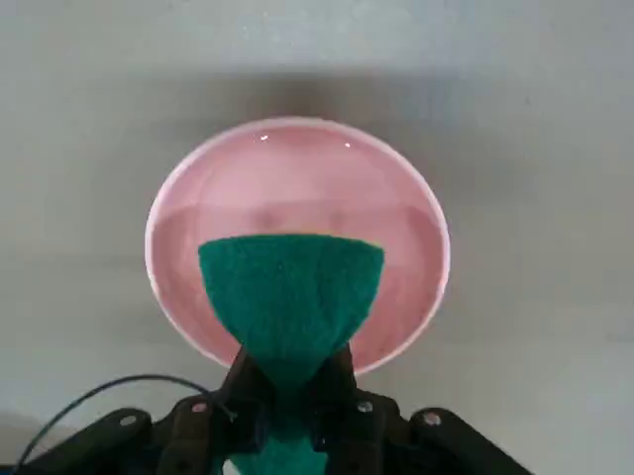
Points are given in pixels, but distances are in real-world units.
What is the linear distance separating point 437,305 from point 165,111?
16.4 centimetres

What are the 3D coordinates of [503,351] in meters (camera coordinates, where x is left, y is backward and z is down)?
(-0.128, -0.266, 0.077)

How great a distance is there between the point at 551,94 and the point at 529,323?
0.15 meters

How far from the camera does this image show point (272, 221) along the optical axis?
0.20 meters

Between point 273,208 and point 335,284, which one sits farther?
point 273,208

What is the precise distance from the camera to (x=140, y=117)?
0.20 m

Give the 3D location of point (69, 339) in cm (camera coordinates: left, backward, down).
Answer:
(17.2, -26.1, 6.8)

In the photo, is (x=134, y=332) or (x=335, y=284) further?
(x=134, y=332)

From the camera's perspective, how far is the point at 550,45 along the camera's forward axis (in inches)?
7.09

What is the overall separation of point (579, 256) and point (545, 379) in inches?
4.06

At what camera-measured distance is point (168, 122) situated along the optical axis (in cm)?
19.6

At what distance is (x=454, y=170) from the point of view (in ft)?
0.68

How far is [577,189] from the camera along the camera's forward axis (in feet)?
0.70

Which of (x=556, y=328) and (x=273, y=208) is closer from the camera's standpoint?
(x=273, y=208)

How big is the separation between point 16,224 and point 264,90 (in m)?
0.17

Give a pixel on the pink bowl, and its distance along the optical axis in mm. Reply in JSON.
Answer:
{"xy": [416, 212], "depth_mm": 178}

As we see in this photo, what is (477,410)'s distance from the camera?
0.959ft

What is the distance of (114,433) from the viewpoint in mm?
92
